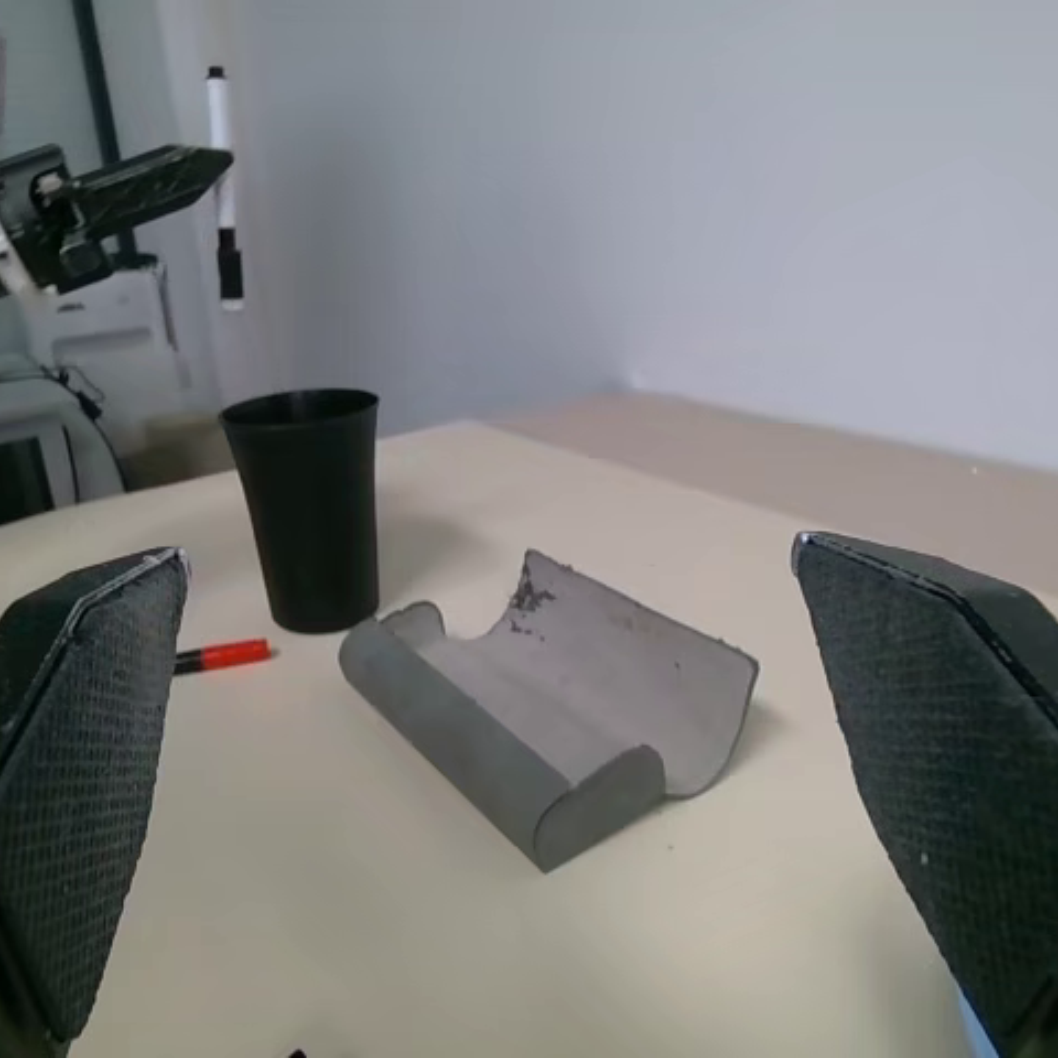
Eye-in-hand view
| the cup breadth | 0.066 metres |
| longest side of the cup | 0.127 metres |
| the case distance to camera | 0.378 metres |
